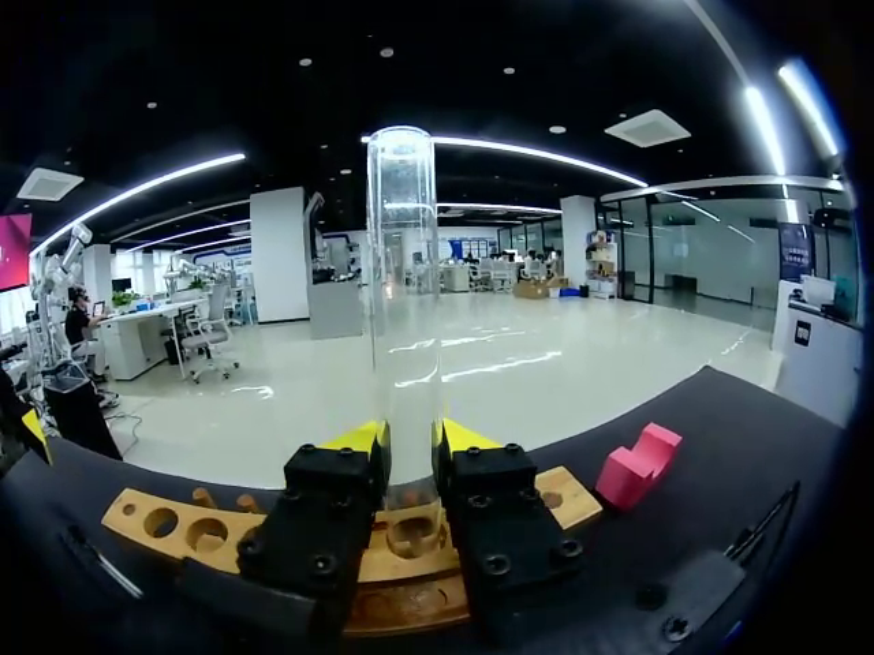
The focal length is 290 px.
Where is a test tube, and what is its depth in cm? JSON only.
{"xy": [402, 197], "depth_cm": 8.3}
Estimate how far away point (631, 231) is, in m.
4.757
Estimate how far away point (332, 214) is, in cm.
530.0
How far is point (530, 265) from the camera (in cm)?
582.3
